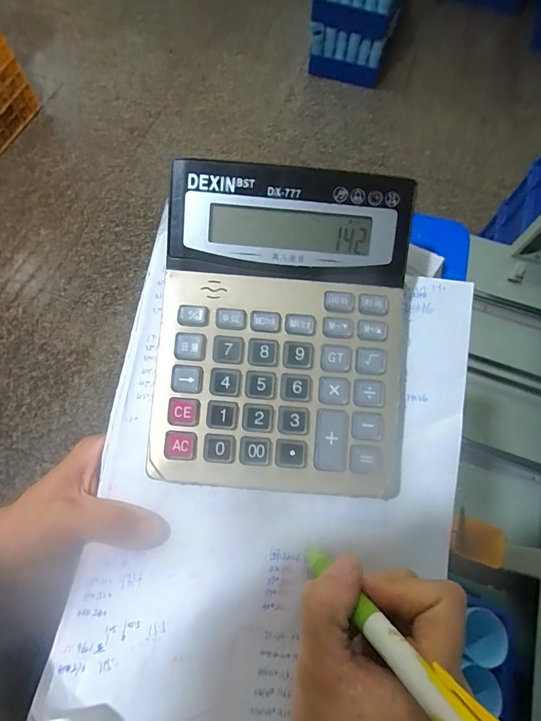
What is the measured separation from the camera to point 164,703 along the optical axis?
0.190 m

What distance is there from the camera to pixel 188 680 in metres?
0.196

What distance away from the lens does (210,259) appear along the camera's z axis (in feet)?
0.705

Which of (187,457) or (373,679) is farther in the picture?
(187,457)

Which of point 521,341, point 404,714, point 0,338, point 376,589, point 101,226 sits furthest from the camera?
point 101,226

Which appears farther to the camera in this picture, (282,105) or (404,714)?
(282,105)

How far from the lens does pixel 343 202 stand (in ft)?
0.701

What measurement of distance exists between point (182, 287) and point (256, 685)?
8.97 inches

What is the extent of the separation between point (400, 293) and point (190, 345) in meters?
0.130

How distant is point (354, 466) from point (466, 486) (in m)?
0.639

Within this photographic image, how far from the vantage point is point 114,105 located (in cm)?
202.3

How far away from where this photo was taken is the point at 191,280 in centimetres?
21.5

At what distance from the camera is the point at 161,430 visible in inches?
8.15

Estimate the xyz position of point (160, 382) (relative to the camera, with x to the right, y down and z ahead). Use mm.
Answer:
(-63, 13, 209)

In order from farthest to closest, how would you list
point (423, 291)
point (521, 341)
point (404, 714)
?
1. point (521, 341)
2. point (423, 291)
3. point (404, 714)

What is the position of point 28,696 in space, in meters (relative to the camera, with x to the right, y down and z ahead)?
(-0.116, 0.161, 0.174)

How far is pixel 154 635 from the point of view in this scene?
0.203 meters

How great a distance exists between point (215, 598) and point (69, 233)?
5.741 feet

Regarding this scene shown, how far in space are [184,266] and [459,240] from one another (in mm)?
209

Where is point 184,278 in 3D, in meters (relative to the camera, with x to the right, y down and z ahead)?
(-0.051, -0.049, 0.215)

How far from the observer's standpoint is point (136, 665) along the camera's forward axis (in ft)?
0.641

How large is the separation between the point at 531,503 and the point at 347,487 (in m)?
0.695

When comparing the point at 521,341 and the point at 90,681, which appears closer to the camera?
the point at 90,681
